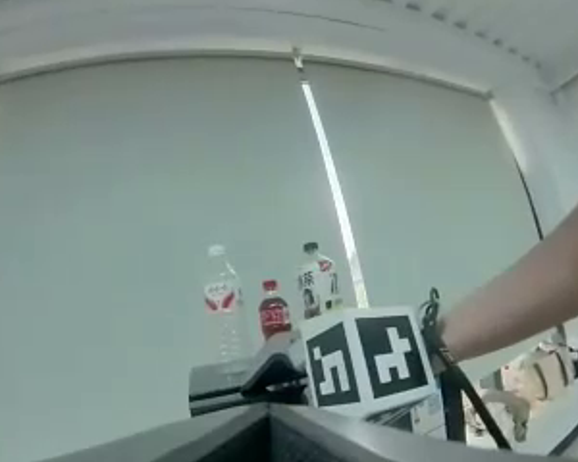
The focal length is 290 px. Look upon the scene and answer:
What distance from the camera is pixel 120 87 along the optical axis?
128.3 cm

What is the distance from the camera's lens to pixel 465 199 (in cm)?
166.5

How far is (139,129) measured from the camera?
123.3 cm

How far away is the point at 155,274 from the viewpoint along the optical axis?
3.445 ft

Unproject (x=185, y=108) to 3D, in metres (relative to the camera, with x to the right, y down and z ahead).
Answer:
(-0.492, -0.610, 1.337)

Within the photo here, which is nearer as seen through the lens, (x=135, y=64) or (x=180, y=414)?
(x=180, y=414)

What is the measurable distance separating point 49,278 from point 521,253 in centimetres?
262.4

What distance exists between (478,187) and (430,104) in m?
0.639

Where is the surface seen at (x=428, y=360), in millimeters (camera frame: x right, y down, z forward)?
(105, 93, 193)

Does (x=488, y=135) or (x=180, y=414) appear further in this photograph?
(x=488, y=135)

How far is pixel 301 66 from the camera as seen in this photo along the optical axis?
1.646m

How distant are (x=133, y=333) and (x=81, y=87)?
126.9 centimetres

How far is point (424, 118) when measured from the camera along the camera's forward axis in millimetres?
1797

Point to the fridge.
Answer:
[230, 385]

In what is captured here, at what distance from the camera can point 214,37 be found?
1437 millimetres

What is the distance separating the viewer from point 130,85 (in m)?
1.302

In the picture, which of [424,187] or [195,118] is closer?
[195,118]

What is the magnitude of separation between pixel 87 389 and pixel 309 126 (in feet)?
5.118
